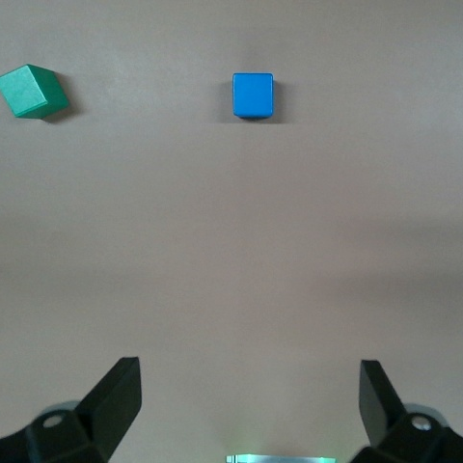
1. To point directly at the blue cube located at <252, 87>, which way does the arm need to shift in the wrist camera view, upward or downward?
Up
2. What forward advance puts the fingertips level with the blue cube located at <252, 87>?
Roughly 0.313 metres
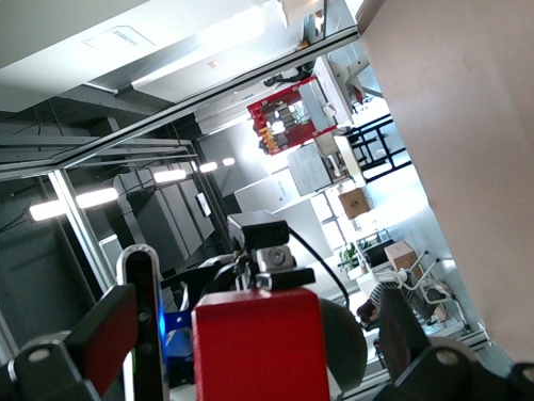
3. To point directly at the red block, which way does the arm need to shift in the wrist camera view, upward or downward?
Down
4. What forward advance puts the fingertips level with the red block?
Roughly 0.034 metres
